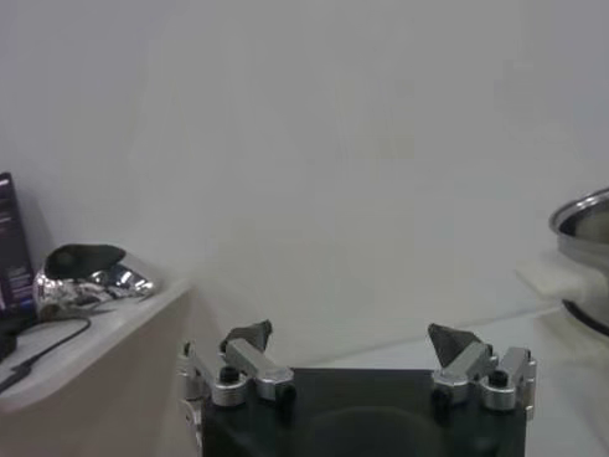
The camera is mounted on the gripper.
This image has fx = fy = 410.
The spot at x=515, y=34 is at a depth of 58 cm.
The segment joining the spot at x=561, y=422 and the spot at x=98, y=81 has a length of 80 cm.
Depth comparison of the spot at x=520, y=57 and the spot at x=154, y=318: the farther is the spot at x=154, y=318.
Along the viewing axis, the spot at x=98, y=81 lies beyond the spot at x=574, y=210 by 30 cm.
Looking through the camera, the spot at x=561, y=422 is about 41 cm away.
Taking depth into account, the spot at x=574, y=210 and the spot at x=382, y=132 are 31 cm apart.
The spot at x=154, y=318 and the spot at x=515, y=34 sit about 75 cm from each other.
